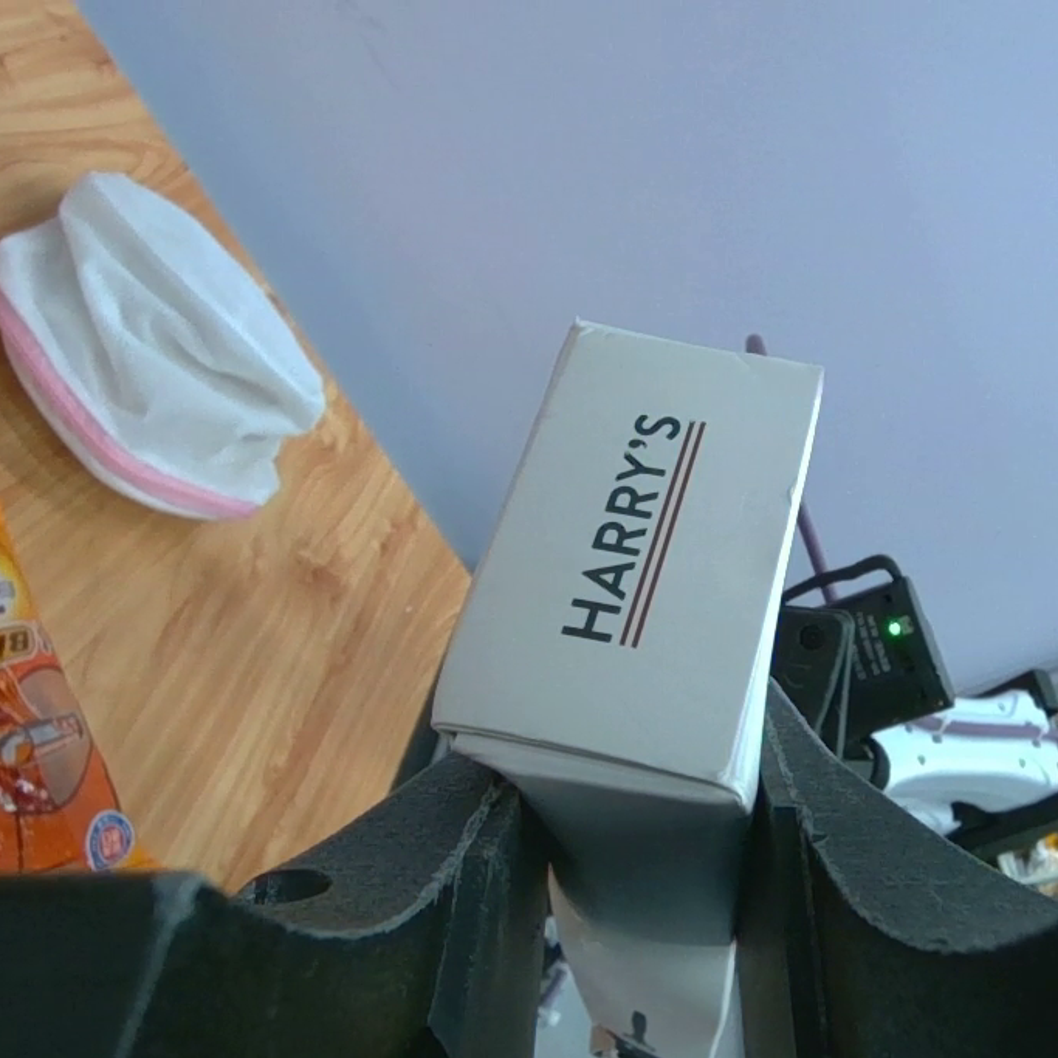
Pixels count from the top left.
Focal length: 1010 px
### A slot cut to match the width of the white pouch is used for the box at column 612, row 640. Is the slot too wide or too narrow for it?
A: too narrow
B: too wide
B

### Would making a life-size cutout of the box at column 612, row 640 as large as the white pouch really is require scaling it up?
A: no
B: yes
B

